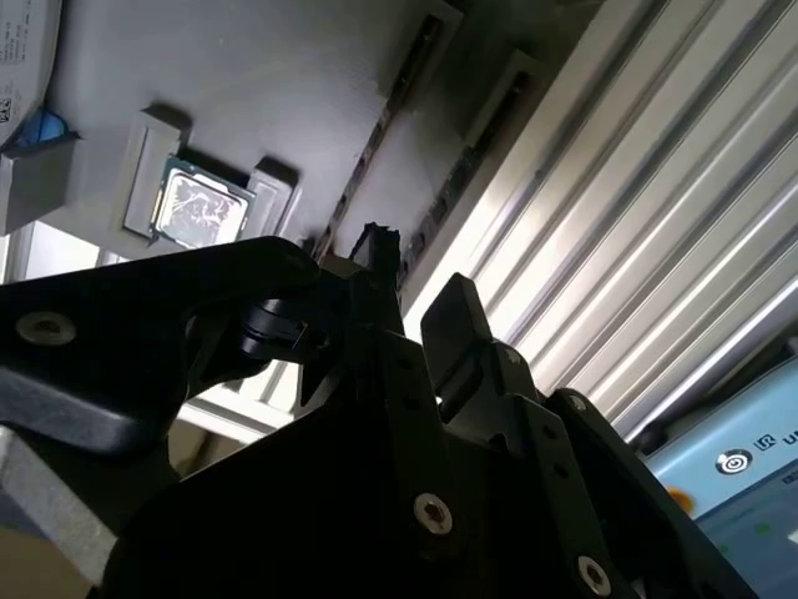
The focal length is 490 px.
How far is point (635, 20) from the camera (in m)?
0.18
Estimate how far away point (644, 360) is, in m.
0.26
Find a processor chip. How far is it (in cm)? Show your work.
Pixel: (201, 212)
Opposite edges: (160, 192), (241, 230)
Span in pixels = √((241 − 160)² + (230 − 192)²) = 89 px
Real span ≈ 3.6 cm
Distance from the camera = focal length × real span ÷ span in pixels = 490 × 3.6 ÷ 89 = 19.8 cm
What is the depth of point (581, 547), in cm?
6.7
